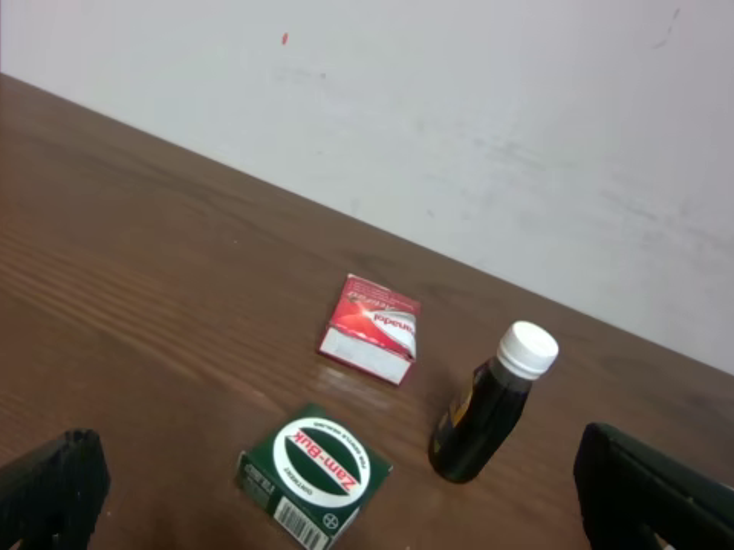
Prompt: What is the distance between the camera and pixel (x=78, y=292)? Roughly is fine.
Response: I'd say 34 centimeters.

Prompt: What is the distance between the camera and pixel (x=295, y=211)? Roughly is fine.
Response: I'd say 57 centimeters.

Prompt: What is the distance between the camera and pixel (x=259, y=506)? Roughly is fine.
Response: I'd say 26 centimeters.

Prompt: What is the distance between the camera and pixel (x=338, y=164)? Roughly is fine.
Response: I'd say 58 centimeters.

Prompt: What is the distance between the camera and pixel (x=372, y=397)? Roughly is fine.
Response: I'd say 36 centimeters.

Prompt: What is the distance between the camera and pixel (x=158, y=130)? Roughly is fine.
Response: I'd say 60 centimeters.

